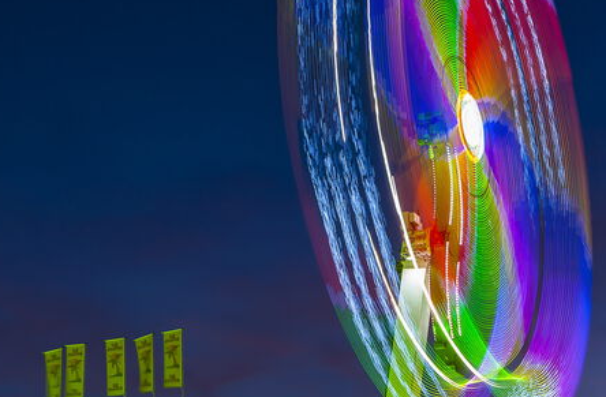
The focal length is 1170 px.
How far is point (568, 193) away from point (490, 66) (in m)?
4.07

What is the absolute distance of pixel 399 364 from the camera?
30.8m

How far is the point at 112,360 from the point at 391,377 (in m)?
36.0

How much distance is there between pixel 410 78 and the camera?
96.5ft

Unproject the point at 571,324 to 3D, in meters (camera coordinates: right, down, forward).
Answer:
(7.11, 3.32, 30.55)

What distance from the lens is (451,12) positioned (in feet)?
99.6

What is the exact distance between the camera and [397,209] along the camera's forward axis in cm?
2681

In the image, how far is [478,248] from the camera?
3114 cm

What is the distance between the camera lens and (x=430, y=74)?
30.1 metres

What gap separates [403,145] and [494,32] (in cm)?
427

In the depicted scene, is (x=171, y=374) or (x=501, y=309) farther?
(x=171, y=374)

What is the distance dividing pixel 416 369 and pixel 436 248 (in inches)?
129

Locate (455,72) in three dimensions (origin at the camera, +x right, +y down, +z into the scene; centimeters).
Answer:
(402, -331, 3068)

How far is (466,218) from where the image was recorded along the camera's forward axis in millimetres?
31516

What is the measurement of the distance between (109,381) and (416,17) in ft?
130

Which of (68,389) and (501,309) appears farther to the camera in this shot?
(68,389)

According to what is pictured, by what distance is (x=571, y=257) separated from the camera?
31342 millimetres

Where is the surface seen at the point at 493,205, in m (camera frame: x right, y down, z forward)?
(5.13, 0.18, 31.20)

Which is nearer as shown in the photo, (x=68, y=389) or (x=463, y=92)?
(x=463, y=92)

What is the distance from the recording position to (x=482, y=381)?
28.0m

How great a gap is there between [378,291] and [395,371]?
16.5 ft
